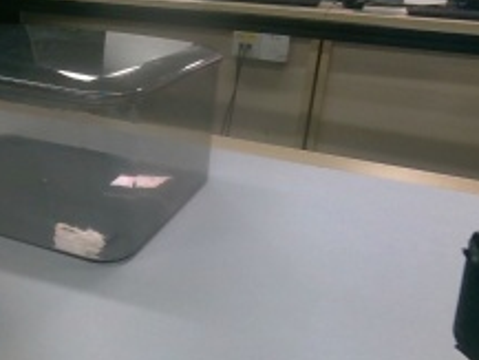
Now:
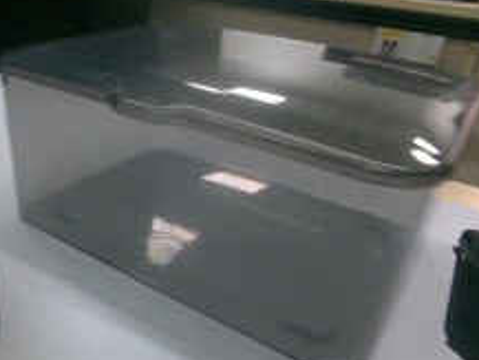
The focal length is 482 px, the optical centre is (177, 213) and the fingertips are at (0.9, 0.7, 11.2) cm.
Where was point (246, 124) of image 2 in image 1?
[4, 79]
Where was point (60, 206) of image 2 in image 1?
out of view
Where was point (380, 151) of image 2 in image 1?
[102, 85]
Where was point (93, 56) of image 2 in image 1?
out of view
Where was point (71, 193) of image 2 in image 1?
out of view
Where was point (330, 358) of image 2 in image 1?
[107, 253]
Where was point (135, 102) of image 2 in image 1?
out of view
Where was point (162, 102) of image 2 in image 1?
out of view
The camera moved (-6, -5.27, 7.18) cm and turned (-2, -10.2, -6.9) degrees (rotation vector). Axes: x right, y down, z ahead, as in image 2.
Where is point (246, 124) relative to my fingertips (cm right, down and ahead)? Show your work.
Match in image 1: (4, 79)
Lens distortion: small
Without the rotation = (4, 79) rotated by (2, 10.2, 6.9) degrees = (112, 53)
Disparity in x = 112 − 246 = -134 px
Pixels from centre = 112 − 177 = -65 px
Depth = (focal length × move right − pixels from centre × move ahead) ÷ disparity = (482 × (-6) − (-65) × 7.18) ÷ (-134) = (-2892 − (-466.7)) ÷ (-134) = -2425.3 ÷ (-134) = 18.1 cm
Right of the camera = (x − centre x) × depth ÷ focal length = (246 − 177) × 18.1 ÷ 482 = 2.6 cm
Down from the camera = (y − centre y) × depth ÷ focal length = (124 − 213) × 18.1 ÷ 482 = -3.3 cm
From the fingertips = (right, down, depth) − fingertips = (2.6, -3.3, 18.1) − (0.9, 0.7, 11.2) = (1.7, -4.0, 6.9) cm
Between the fingers? no
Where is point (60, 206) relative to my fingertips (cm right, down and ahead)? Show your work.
Match in image 1: out of view, so can't triangulate
Depth by eye ≈ 27.2 cm
Right of the camera = (x − centre x) × depth ÷ focal length = (60 − 177) × 27.2 ÷ 482 = -6.6 cm
Down from the camera = (y − centre y) × depth ÷ focal length = (206 − 213) × 27.2 ÷ 482 = -0.4 cm
From the fingertips = (right, down, depth) − fingertips = (-6.6, -0.4, 27.2) − (0.9, 0.7, 11.2) = (-7.5, -1.1, 16.0) cm
Between the fingers? no
